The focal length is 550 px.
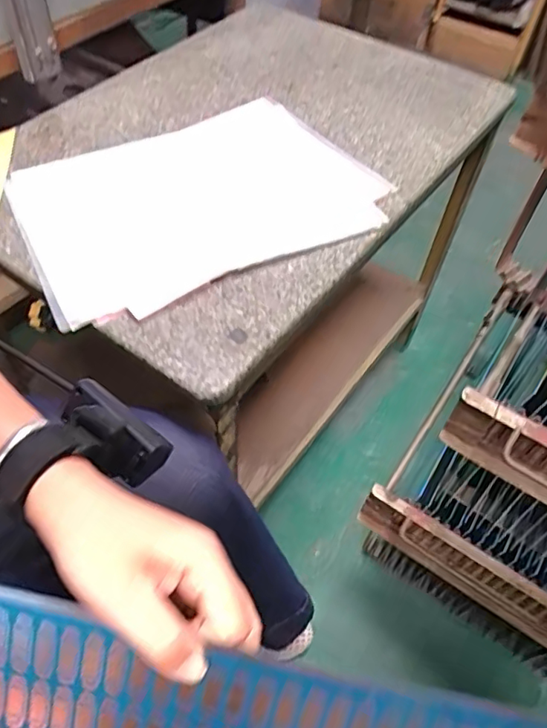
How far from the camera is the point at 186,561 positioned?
25.5cm

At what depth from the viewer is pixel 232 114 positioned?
0.623m

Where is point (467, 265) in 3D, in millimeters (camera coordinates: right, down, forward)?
(424, -214, 1234)

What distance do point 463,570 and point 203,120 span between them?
63.9 cm

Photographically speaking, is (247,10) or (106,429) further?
(247,10)

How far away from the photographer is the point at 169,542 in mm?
258

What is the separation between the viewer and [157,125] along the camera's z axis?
24.86 inches

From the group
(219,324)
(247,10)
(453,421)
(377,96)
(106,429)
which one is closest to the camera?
(106,429)

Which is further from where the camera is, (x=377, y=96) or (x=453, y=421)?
(x=377, y=96)

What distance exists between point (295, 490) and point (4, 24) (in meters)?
0.750

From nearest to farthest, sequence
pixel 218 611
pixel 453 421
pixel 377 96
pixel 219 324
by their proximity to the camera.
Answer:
pixel 218 611 < pixel 219 324 < pixel 453 421 < pixel 377 96

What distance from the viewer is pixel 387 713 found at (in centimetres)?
25.1

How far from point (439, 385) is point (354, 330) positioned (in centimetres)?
22.0

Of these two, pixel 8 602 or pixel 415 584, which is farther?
pixel 415 584

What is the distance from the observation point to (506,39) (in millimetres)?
1695

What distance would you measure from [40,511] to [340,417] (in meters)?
0.791

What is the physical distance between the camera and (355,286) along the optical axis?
1029 mm

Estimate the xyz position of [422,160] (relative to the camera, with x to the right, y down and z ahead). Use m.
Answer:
(0.165, -0.226, 0.630)

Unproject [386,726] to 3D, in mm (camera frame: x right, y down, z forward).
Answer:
(53, 171, 254)

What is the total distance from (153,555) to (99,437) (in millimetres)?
89

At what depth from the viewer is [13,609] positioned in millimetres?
251

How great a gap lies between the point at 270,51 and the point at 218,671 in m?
0.745

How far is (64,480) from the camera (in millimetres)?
275
